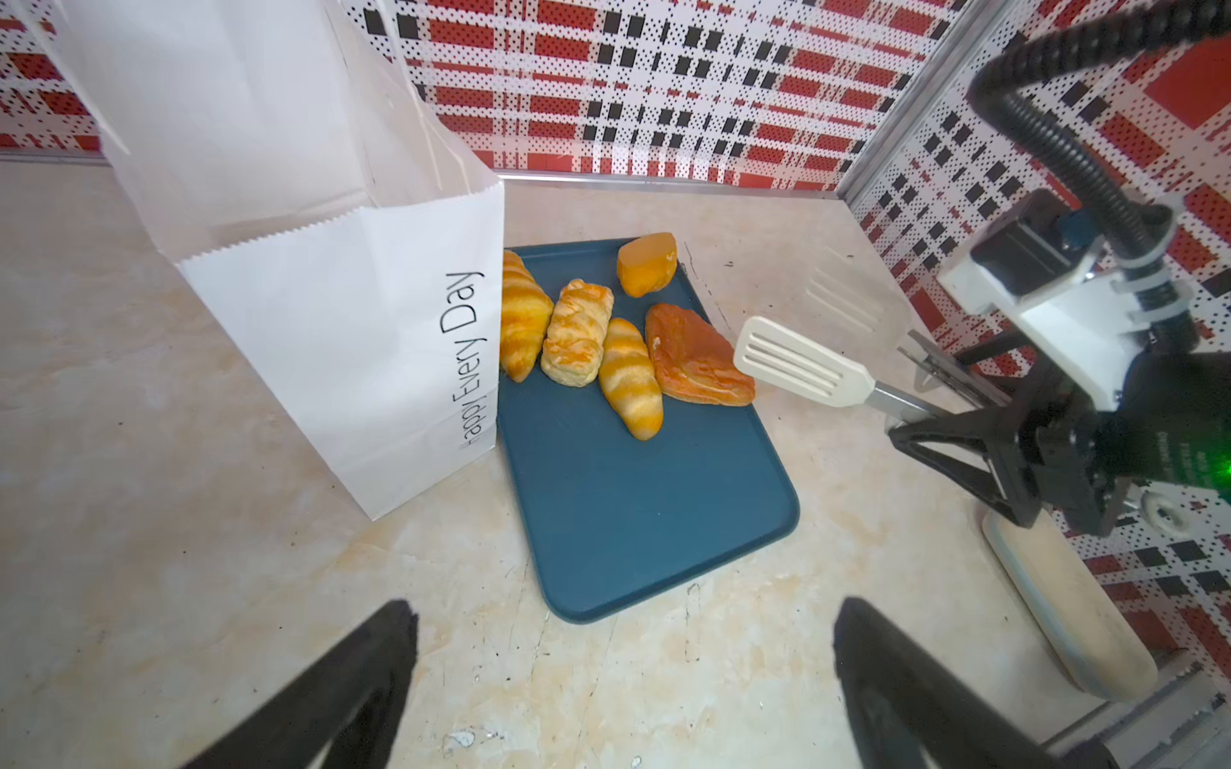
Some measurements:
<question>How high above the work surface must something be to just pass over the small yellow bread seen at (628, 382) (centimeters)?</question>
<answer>4.5</answer>
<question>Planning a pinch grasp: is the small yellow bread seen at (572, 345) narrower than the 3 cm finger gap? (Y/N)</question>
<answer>N</answer>
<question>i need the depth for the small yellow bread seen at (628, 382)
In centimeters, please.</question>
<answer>42.6</answer>
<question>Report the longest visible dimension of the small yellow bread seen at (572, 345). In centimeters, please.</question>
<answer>10.7</answer>
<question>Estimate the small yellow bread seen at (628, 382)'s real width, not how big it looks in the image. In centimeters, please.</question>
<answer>5.5</answer>
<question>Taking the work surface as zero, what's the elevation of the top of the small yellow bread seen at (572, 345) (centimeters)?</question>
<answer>5.5</answer>
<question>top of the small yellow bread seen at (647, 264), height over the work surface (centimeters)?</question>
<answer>6.6</answer>
